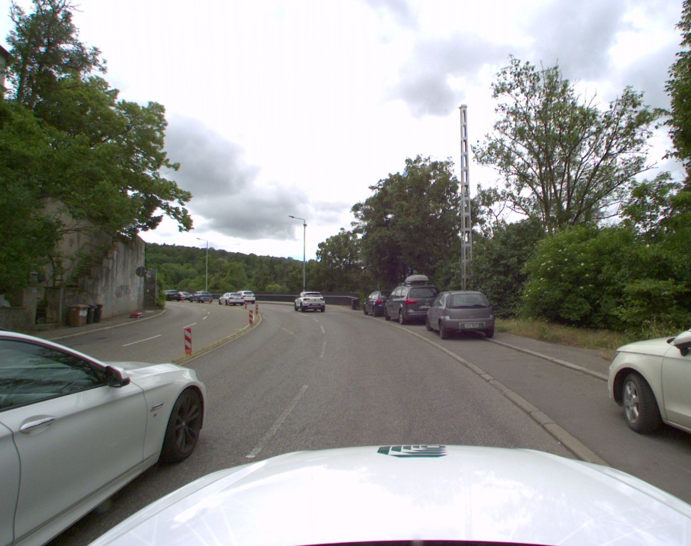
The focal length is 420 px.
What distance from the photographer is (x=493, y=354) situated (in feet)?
29.3

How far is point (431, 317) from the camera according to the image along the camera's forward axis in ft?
45.3

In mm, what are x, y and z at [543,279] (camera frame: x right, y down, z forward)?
(5998, 173, 11786)

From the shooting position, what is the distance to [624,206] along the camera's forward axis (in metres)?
14.8

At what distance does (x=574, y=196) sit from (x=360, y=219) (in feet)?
51.5

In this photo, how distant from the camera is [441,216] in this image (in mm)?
21139

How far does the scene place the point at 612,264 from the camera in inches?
425

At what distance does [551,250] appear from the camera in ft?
39.1

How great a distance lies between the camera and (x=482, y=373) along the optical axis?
22.4 feet

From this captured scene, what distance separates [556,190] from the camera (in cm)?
1857

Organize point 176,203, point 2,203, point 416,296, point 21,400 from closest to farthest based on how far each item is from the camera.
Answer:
point 21,400
point 2,203
point 416,296
point 176,203

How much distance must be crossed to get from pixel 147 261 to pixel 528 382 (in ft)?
114

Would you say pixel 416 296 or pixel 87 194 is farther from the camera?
pixel 416 296

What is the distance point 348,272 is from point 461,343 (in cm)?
4073

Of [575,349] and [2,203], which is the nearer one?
[575,349]

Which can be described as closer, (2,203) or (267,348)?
(267,348)

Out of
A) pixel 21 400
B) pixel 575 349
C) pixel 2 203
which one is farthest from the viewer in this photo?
pixel 2 203

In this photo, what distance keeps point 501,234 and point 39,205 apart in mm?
15770

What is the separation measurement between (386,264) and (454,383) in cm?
2256

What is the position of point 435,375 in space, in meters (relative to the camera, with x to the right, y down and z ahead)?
(1.61, 1.77, 7.08)

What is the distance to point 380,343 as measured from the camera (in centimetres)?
1186

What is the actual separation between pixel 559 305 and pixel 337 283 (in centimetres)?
4038

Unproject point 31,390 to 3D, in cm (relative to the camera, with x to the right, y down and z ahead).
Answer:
(-165, 63, 250)
